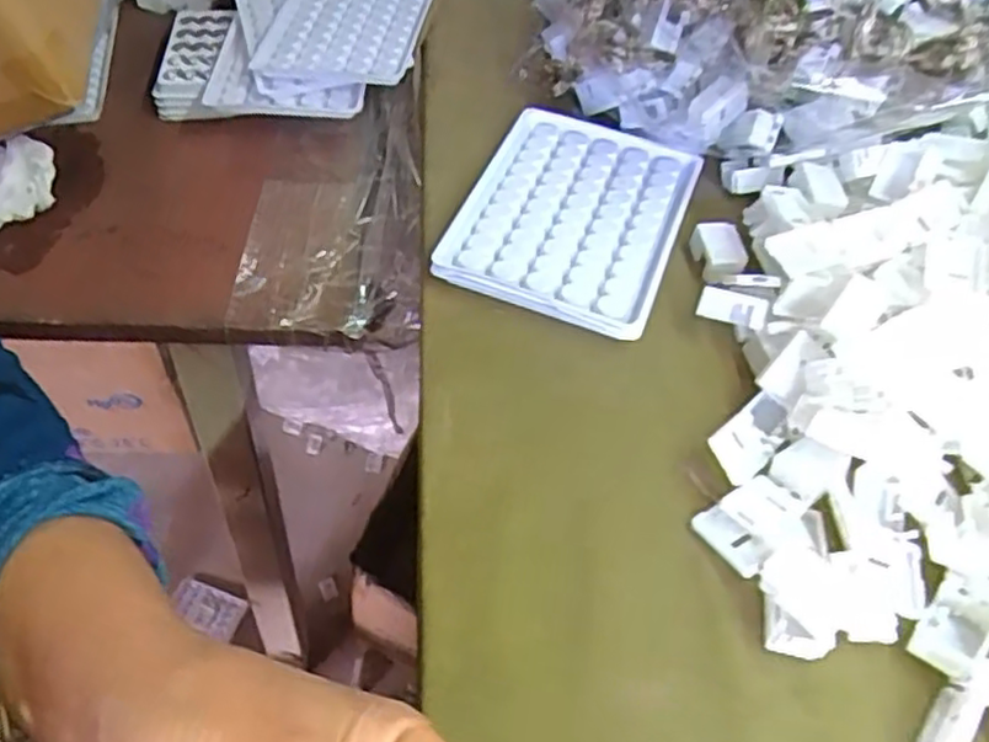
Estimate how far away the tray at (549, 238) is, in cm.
39.8
